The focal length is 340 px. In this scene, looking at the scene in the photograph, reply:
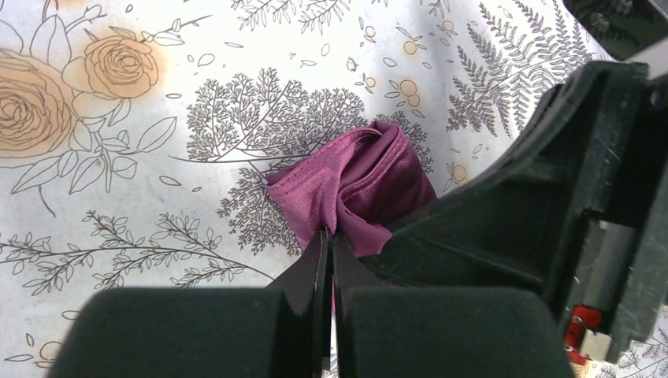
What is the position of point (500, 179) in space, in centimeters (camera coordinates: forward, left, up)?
(12.1, -5.9, 0.5)

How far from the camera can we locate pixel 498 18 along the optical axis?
22.3 cm

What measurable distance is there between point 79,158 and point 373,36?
15.2 cm

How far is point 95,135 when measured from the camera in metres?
0.135

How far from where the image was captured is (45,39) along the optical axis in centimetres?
13.0

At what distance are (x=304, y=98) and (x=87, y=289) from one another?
0.408 ft

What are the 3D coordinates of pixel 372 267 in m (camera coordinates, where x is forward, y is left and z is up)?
(0.144, -0.016, -0.032)

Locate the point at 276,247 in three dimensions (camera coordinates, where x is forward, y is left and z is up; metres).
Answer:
(0.162, 0.028, -0.026)

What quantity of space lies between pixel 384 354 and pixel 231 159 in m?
0.139

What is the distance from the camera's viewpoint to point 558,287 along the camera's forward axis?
0.113m

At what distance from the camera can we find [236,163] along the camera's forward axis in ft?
0.512

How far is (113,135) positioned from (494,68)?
0.220 m

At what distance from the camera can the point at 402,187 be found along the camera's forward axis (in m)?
0.164

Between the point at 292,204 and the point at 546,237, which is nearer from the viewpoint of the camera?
the point at 546,237

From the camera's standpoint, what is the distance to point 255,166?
0.159 metres

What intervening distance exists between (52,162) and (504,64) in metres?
0.252

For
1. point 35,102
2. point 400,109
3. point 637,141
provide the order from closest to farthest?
1. point 637,141
2. point 35,102
3. point 400,109

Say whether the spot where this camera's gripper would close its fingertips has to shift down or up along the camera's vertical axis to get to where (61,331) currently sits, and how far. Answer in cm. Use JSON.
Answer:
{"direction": "down", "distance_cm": 3.5}

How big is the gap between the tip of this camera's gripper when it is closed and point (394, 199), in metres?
0.037

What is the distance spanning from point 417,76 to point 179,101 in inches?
5.09

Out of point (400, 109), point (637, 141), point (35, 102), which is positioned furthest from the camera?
point (400, 109)

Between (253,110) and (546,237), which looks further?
(253,110)

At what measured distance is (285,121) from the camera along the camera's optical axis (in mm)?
165

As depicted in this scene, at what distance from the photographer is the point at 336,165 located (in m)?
0.144

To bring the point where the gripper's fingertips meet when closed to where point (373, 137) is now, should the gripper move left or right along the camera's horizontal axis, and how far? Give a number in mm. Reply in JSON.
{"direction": "right", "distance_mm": 20}

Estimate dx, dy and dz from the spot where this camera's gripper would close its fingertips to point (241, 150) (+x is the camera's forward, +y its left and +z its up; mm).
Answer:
(8, 41, 38)

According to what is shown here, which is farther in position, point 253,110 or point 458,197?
point 253,110
